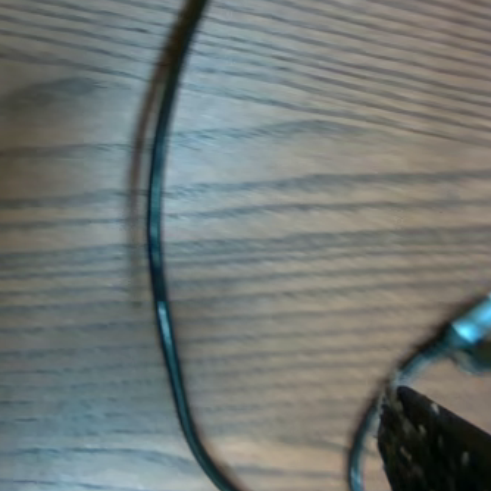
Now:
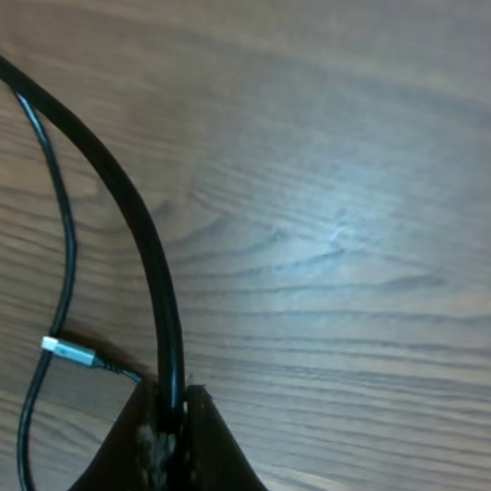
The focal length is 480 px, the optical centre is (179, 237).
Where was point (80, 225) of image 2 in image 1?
out of view
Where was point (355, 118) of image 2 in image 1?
out of view
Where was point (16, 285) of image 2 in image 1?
out of view
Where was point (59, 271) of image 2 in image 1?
out of view
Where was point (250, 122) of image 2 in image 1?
out of view
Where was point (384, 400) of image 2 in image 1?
[36, 292]
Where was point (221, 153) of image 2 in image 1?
out of view
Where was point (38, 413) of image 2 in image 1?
out of view
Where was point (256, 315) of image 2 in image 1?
out of view
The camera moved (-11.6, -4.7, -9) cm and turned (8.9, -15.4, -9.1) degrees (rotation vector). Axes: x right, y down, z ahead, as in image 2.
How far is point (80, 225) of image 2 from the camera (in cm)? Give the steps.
Same point in image 1: out of view, so can't triangulate
Estimated depth ≈ 25.7 cm
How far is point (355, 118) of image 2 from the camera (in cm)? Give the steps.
Same point in image 1: out of view, so can't triangulate
Estimated depth ≈ 24.9 cm
